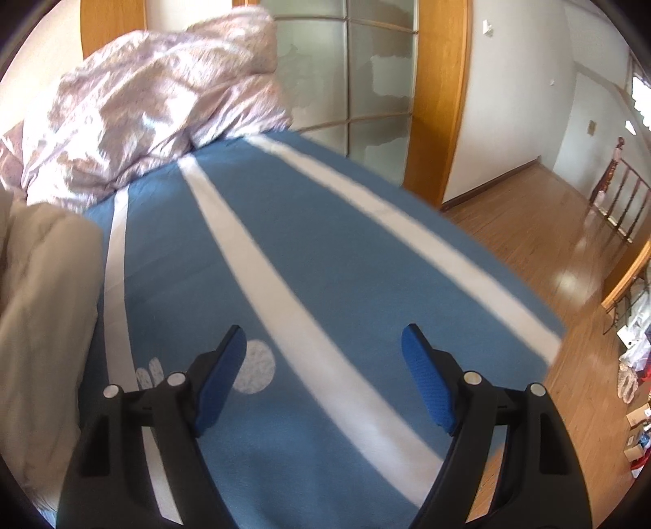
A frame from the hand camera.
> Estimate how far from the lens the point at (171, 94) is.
About 0.293 meters.
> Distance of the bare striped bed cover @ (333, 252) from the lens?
About 0.191 meters.
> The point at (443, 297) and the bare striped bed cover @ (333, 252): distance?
About 0.088 meters.
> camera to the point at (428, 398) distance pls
About 0.076 meters.
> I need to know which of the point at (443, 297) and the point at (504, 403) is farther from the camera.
The point at (443, 297).
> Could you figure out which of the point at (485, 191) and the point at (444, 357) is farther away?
The point at (485, 191).
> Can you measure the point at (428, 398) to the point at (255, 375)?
About 0.095 meters.
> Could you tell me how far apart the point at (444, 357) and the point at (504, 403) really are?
About 0.031 meters.
